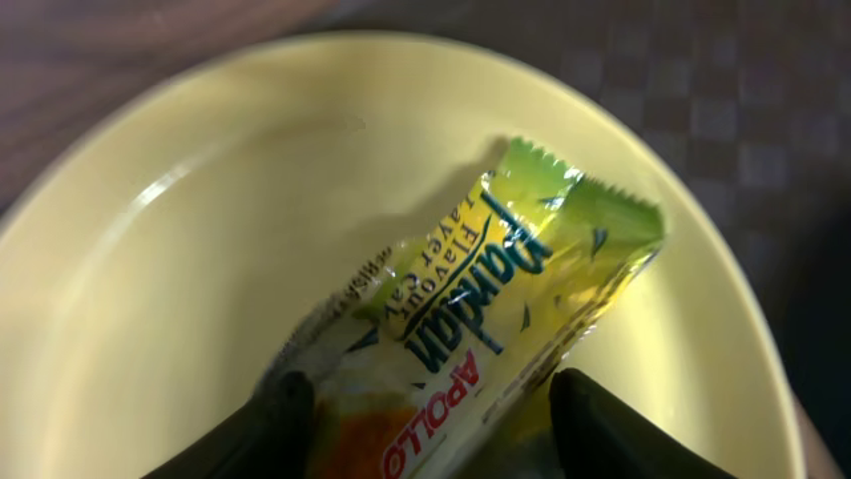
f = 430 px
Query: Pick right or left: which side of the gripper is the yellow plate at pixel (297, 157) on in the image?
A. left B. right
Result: A
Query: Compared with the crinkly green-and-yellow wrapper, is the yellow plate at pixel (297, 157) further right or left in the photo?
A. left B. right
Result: A
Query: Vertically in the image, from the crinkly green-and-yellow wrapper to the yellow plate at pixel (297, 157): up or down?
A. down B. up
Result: B
